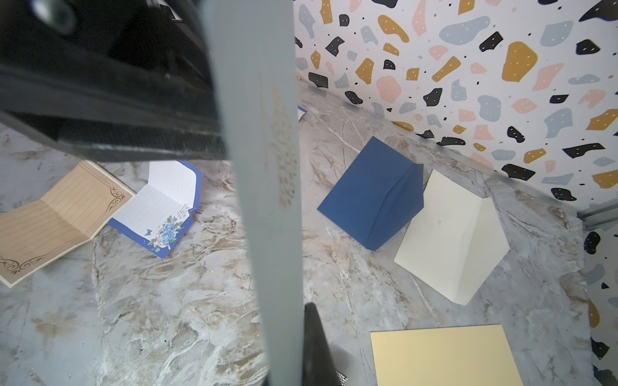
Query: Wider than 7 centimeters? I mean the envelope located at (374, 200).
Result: yes
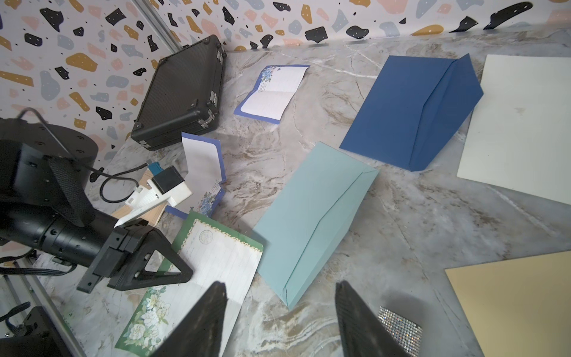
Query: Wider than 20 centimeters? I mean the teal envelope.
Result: no
